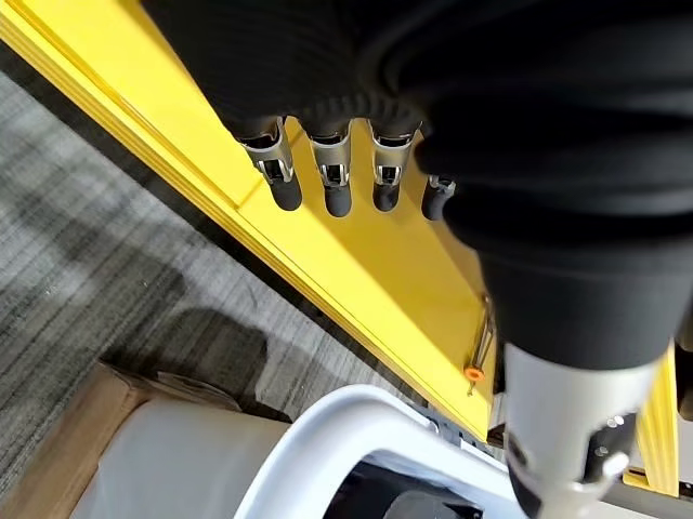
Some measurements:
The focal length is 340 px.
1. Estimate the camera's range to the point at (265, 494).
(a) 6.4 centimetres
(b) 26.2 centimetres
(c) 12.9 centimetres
(c)
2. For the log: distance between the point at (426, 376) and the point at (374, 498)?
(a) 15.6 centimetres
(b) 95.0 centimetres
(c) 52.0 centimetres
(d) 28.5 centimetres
(c)
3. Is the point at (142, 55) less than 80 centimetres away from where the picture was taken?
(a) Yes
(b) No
(a)
